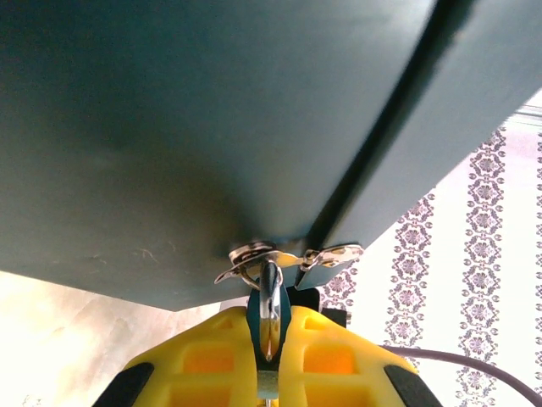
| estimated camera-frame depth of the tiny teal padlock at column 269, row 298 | 0.071 meters. |
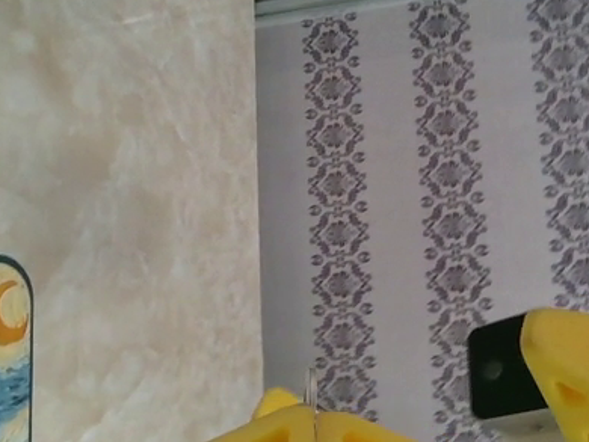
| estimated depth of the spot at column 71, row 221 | 0.338 meters. |
